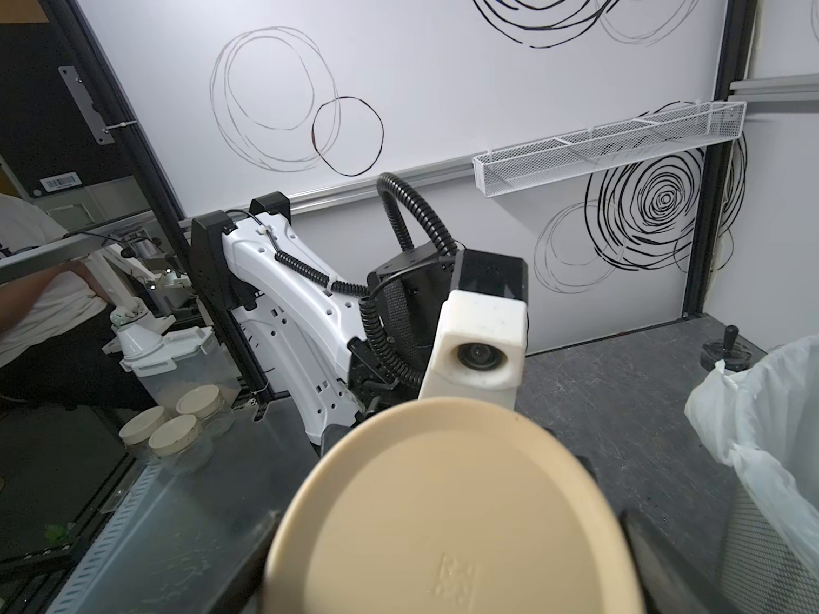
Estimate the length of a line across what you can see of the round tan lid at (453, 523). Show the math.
True size ≈ 7.3 cm
Opposite edges: (281, 523), (617, 523)
Apparent size = 617 - 281 = 336 px
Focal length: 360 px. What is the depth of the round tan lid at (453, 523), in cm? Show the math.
Depth = focal length × true size / apparent size = 360 × 7.3 / 336 = 7.8 cm
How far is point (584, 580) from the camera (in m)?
0.074
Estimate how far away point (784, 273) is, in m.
0.653
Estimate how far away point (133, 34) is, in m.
0.540
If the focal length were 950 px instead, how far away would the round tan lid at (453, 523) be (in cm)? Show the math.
Depth = focal length × true size / apparent size = 950 × 7.3 / 336 = 20.6 cm
